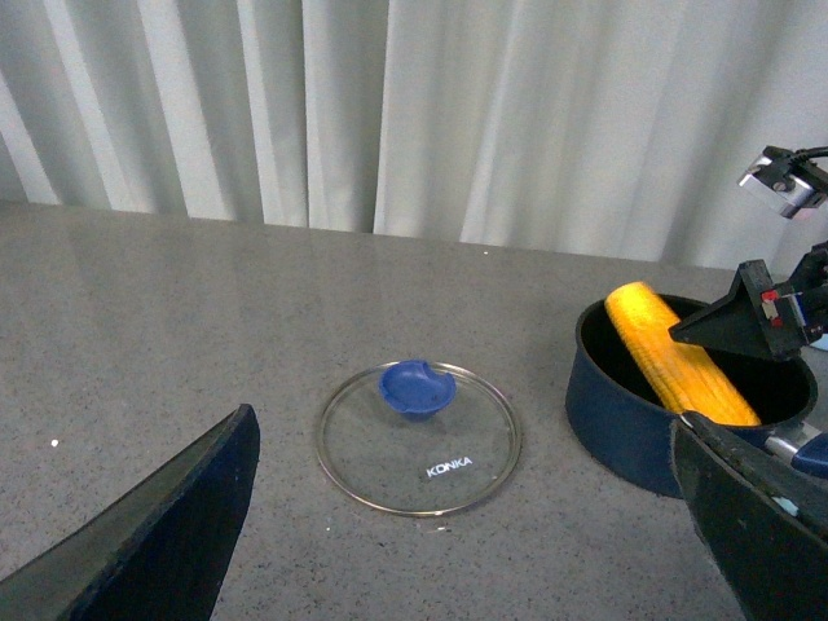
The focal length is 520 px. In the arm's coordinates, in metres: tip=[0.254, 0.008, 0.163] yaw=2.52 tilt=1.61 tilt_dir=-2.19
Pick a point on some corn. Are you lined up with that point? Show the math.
Corn: at (688, 382)
Spot straight below the gripper: below the picture
Gap right in the picture ~ 0.190 m
Gap up in the picture ~ 0.221 m
Picture right, in the arm's axes = (cos(yaw), sin(yaw)) = (cos(2.52), sin(2.52)) = (-0.813, 0.582)
Picture up, in the arm's axes = (-sin(yaw), cos(yaw)) = (-0.582, -0.813)
Move = gap right * picture right + gap up * picture up = 0.190 * (-0.813, 0.582) + 0.221 * (-0.582, -0.813) = (-0.283, -0.069) m
Target = tip + move = (0.254, 0.008) + (-0.283, -0.069) = (-0.029, -0.061) m
Distance to move = sqrt((-0.283)**2 + (-0.069)**2) = 0.291 m
Lined up (within 0.02 m)? 0.291 >= 0.02, so no
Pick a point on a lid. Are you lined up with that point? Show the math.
Lid: at (418, 439)
Spot straight below the gripper: below the picture
Gap right in the picture ~ 0.002 m
Gap up in the picture ~ 0.248 m
Picture right, in the arm's axes = (cos(yaw), sin(yaw)) = (cos(2.52), sin(2.52)) = (-0.813, 0.582)
Picture up, in the arm's axes = (-sin(yaw), cos(yaw)) = (-0.582, -0.813)
Move = gap right * picture right + gap up * picture up = 0.002 * (-0.813, 0.582) + 0.248 * (-0.582, -0.813) = (-0.146, -0.200) m
Target = tip + move = (0.254, 0.008) + (-0.146, -0.200) = (0.108, -0.192) m
Distance to move = sqrt((-0.146)**2 + (-0.200)**2) = 0.248 m
Lined up (within 0.02 m)? 0.248 >= 0.02, so no
